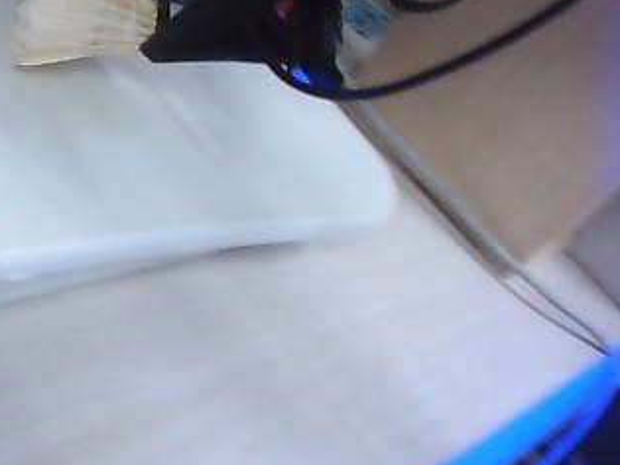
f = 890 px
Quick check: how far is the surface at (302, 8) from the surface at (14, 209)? 0.140 m
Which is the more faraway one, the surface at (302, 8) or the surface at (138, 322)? the surface at (138, 322)
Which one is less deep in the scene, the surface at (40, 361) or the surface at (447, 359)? the surface at (40, 361)
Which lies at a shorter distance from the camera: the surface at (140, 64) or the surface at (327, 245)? the surface at (140, 64)
